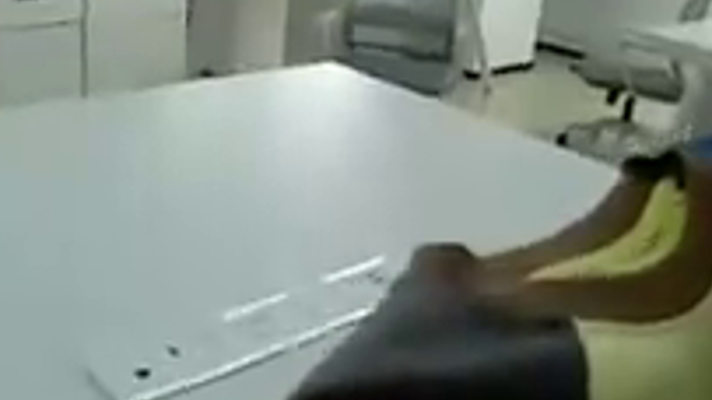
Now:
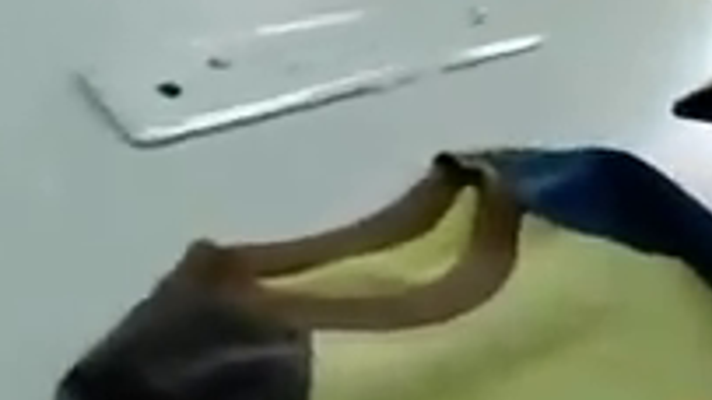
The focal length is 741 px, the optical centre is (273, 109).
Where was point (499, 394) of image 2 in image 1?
out of view
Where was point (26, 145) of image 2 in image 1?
out of view
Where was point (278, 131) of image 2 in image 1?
[217, 391]
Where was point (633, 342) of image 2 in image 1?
out of view
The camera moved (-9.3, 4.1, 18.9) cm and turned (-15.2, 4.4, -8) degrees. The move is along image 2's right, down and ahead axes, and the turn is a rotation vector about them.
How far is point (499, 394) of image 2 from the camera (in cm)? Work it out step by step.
Match in image 1: out of view, so can't triangulate
Depth ≈ 19.9 cm
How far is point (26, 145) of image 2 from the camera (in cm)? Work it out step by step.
Match in image 1: out of view, so can't triangulate
Depth ≈ 25.6 cm
